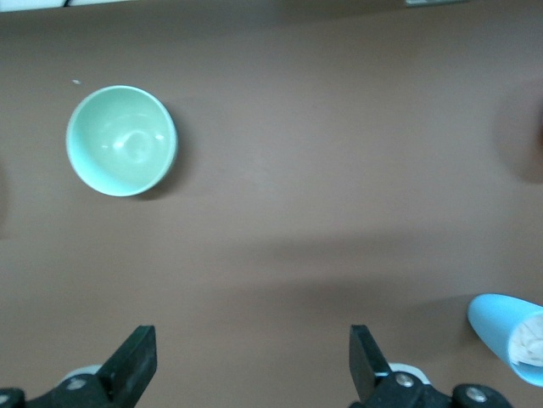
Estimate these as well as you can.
<question>Give me the depth of pixel <285, 247>.</question>
<answer>0.449 m.</answer>
<question>distance camera pixel <171, 76></question>
<answer>0.449 m.</answer>
<question>From where this photo was taken, how far away is pixel <279, 249>?</question>
<answer>0.449 m.</answer>
<question>Pixel <242, 236> and pixel <279, 249>: distance?</question>
<answer>0.054 m.</answer>
<question>distance camera pixel <237, 256></question>
<answer>0.453 m.</answer>
<question>what depth is pixel <242, 236> at</question>
<answer>0.452 m.</answer>
